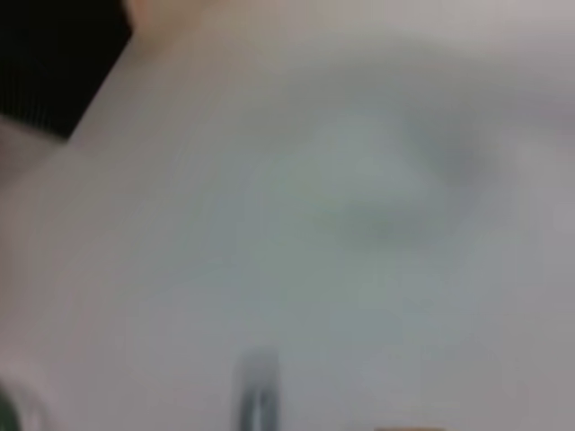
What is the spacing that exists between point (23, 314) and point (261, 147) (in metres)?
0.131

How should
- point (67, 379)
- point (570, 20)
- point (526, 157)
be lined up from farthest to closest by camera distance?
point (570, 20)
point (526, 157)
point (67, 379)

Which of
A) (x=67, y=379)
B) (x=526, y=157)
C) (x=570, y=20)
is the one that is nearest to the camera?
(x=67, y=379)

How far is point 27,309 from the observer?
0.790 ft

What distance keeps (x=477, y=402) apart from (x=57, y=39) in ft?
0.761

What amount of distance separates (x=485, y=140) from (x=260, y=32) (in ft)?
0.428

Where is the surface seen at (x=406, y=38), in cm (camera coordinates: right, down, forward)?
(6.7, -9.6, 29.5)

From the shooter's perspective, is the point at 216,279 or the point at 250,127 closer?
the point at 216,279

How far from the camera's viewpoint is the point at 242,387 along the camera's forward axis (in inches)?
8.87

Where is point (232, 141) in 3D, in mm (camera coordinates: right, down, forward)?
(-24, -38, 271)

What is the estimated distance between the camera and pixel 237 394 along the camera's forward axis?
224mm

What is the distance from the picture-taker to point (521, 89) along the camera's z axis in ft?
0.918

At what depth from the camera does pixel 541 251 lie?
0.245m

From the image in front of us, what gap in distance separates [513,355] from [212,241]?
0.450ft

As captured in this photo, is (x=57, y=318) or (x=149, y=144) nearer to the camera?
(x=57, y=318)

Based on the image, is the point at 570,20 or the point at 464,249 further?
the point at 570,20

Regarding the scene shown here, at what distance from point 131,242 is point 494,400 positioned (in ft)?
0.553

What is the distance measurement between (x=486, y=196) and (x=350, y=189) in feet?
0.205

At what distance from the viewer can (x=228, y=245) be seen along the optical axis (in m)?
0.250

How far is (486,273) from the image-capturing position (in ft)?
0.793

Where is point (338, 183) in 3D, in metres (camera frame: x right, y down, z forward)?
(0.027, -0.016, 0.261)

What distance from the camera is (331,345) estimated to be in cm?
23.1

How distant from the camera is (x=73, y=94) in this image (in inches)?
10.32
